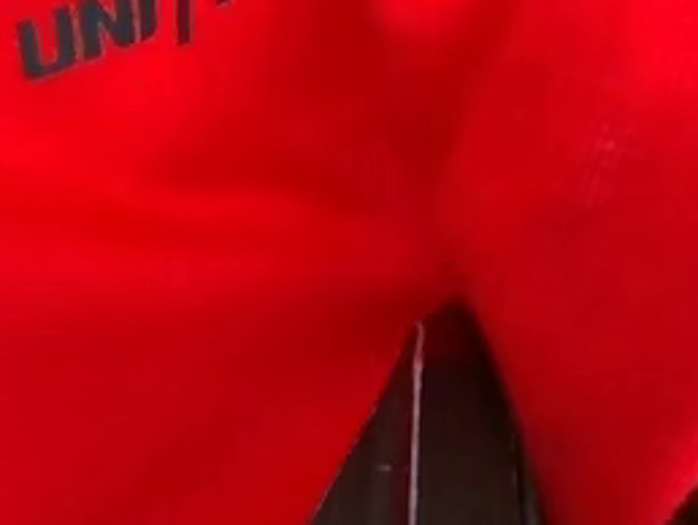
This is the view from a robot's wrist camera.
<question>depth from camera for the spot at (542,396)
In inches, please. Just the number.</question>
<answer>2.6</answer>
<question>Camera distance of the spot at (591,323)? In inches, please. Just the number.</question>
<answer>2.5</answer>
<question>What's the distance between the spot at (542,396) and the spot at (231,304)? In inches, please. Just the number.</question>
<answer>1.6</answer>
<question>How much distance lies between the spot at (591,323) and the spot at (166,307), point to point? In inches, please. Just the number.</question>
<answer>1.9</answer>
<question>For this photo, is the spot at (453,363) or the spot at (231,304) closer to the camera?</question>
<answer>spot at (453,363)</answer>
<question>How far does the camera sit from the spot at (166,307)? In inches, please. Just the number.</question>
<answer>4.0</answer>
